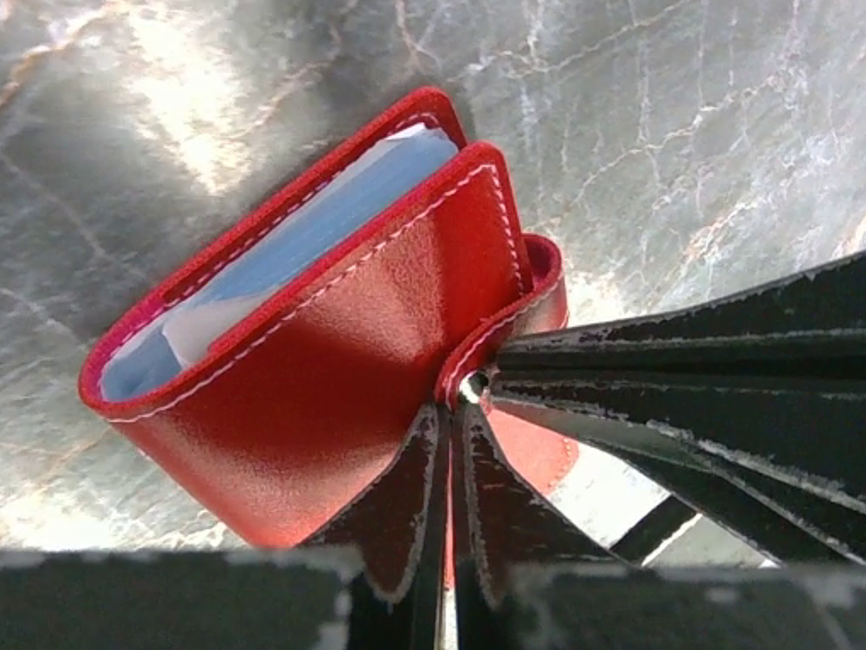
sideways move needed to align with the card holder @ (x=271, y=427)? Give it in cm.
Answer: Left 2.9 cm.
